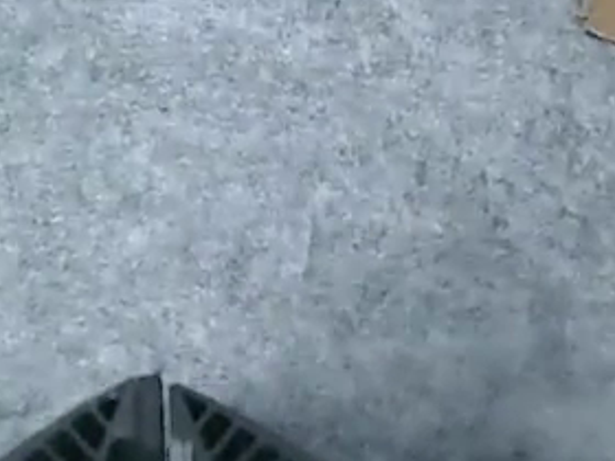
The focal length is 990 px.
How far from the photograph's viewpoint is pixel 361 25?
0.769ft

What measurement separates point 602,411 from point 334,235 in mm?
61

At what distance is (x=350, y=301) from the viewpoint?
198mm

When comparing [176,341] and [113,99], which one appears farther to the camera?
[113,99]

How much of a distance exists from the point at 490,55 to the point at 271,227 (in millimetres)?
71

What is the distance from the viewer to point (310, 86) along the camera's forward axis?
224mm

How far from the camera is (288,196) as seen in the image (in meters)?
0.208

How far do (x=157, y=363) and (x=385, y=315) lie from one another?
46 mm

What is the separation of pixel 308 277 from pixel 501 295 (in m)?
0.039

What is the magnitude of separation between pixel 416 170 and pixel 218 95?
0.152ft

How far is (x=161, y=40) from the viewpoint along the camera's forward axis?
0.224 m

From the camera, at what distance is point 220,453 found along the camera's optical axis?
0.114 meters

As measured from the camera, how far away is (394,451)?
18.5 centimetres

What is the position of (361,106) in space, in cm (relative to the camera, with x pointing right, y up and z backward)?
(1.2, 2.8, -22.3)

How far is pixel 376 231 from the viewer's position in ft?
0.680

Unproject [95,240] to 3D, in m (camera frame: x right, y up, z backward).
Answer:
(-0.043, -0.002, -0.196)

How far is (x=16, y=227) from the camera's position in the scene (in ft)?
0.639

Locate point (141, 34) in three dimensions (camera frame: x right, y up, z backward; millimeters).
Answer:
(-38, 45, -224)

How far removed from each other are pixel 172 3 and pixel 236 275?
0.072m
